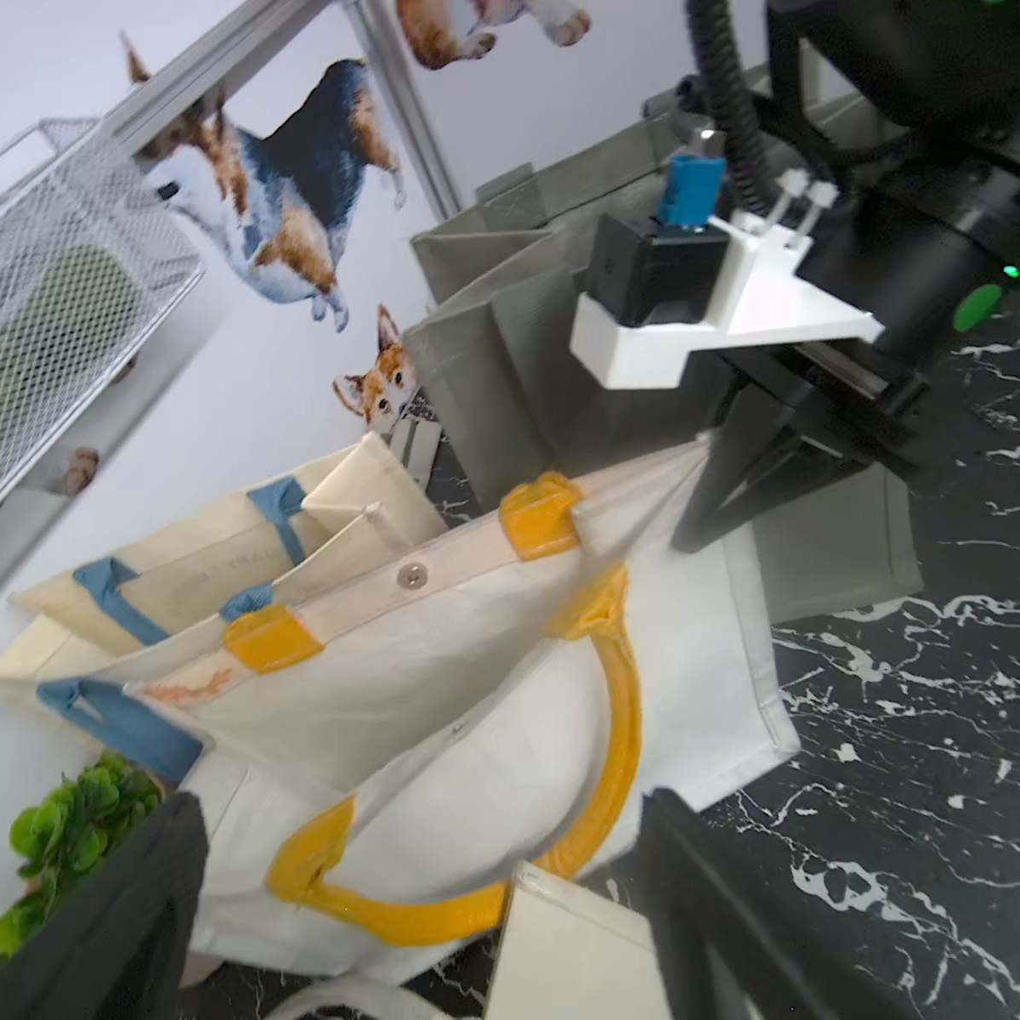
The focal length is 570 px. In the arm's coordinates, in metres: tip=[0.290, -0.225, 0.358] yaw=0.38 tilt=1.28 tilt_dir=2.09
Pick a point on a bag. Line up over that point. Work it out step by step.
Bag: at (496, 762)
Spot straight below the gripper: (699, 1016)
Offset right in the picture ≈ -0.052 m
Offset up in the picture ≈ 0.085 m
Picture right, in the arm's axes = (cos(yaw), sin(yaw)) = (cos(0.38), sin(0.38)) = (0.929, 0.371)
Picture up, in the arm's axes = (-sin(yaw), cos(yaw)) = (-0.371, 0.929)
Move = offset right × picture right + offset up × picture up = -0.052 × (0.929, 0.371) + 0.085 × (-0.371, 0.929) = (-0.080, 0.060) m
New position = tip + move = (0.290, -0.225) + (-0.080, 0.060) = (0.210, -0.165) m
Length of the move = √((-0.080)² + 0.060²) = 0.100 m
Lined up before the move (within 0.02 m)? 0.100 ≥ 0.02, so no
